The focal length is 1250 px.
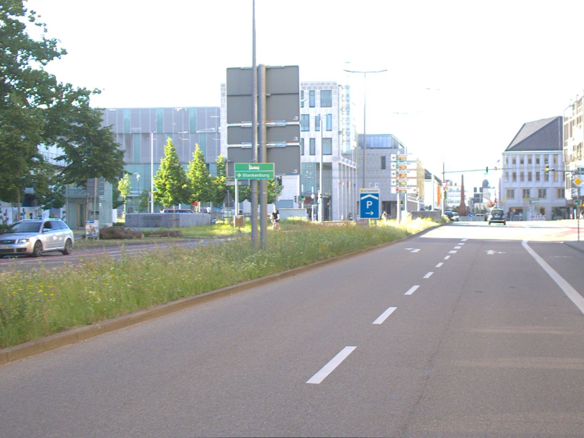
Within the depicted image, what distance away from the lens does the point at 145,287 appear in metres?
17.5

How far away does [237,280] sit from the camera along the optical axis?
73.8 ft

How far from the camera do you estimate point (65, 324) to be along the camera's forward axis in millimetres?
13848

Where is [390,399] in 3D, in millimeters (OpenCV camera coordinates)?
(788, 1438, 10025)

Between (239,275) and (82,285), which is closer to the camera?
(82,285)

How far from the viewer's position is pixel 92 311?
589 inches

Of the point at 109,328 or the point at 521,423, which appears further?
the point at 109,328

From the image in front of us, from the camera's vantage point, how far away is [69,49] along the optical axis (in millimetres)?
69535

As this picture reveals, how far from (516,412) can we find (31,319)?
5369 millimetres

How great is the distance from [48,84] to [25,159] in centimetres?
1672

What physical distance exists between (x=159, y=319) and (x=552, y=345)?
5.13 m

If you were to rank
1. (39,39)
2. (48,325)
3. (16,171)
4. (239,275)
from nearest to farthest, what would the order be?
(48,325), (239,275), (16,171), (39,39)

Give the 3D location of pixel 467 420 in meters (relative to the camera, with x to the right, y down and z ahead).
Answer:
(1.30, 1.48, 9.28)

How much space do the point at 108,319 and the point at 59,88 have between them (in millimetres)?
53591

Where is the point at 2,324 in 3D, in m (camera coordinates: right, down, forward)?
(-2.91, 1.05, 12.57)

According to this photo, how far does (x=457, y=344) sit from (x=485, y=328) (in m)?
2.08

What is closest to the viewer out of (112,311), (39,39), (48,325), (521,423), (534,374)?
(521,423)

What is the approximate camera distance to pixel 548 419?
9.29 metres

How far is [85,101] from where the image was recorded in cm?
6851

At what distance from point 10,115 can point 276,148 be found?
103ft

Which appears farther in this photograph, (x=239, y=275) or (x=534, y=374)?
(x=239, y=275)

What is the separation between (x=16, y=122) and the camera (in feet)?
190

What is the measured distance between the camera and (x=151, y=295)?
17231mm
